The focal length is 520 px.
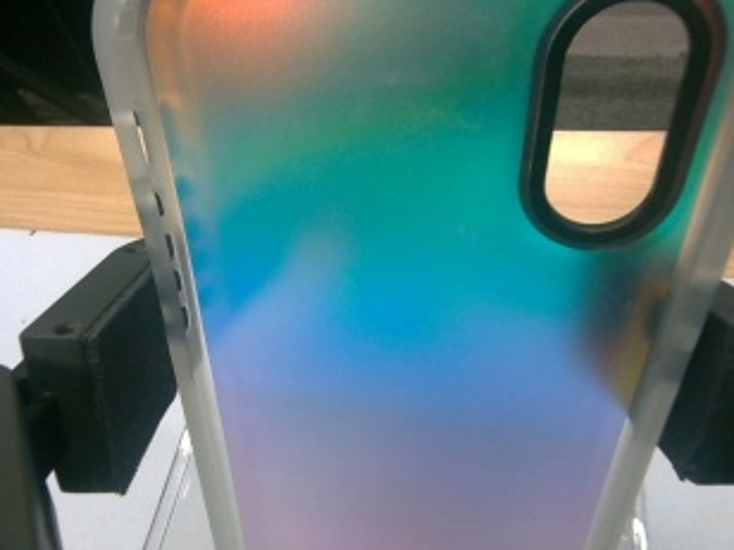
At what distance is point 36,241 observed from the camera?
0.868 ft

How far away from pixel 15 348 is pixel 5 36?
1301 mm

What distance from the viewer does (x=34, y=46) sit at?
3.875 feet

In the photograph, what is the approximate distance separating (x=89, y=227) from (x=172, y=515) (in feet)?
0.600

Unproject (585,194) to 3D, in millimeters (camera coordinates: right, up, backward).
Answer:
(106, 40, -256)

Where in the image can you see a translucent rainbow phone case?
(415, 284)

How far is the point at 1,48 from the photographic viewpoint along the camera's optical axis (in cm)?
118.0

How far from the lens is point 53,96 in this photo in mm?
1242

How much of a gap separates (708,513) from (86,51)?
140.2cm

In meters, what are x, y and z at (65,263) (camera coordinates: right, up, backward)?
(-0.152, 0.006, -0.253)

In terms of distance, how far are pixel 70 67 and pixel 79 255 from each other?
48.52 inches

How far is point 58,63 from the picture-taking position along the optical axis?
1219mm

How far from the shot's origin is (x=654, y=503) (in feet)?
0.538

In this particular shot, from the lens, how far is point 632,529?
0.528 ft

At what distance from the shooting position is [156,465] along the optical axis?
0.192 metres
